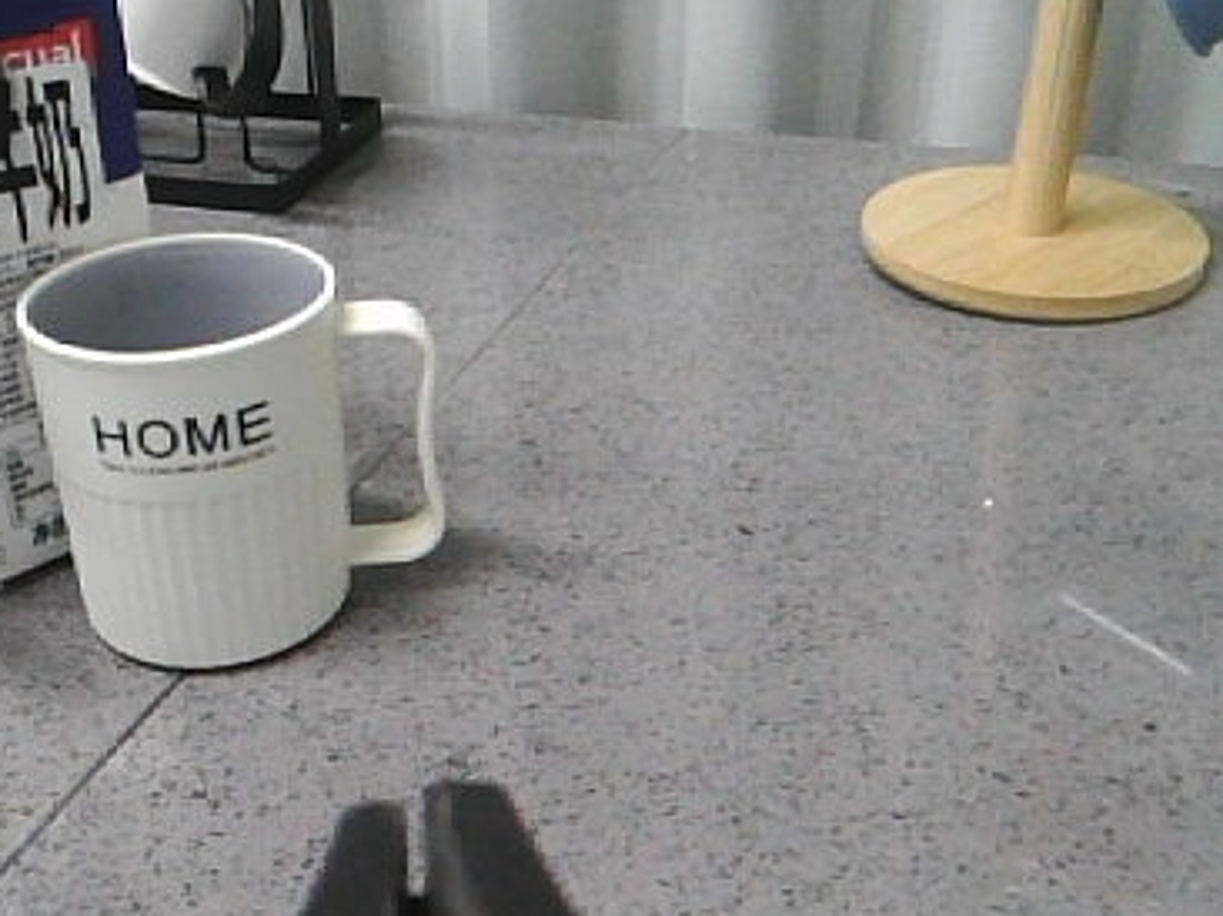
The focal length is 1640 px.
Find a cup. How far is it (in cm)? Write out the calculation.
Location: (212, 302)
Opposite edges: (203, 236), (297, 640)
Apparent size = sqrt((297 - 203)^2 + (640 - 236)^2) = 415 px
Actual size: about 11.5 cm
Distance = focal length * actual size / apparent size = 1640 * 11.5 / 415 = 45.4 cm
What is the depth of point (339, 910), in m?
0.095
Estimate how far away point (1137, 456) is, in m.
0.520
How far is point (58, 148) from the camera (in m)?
0.438
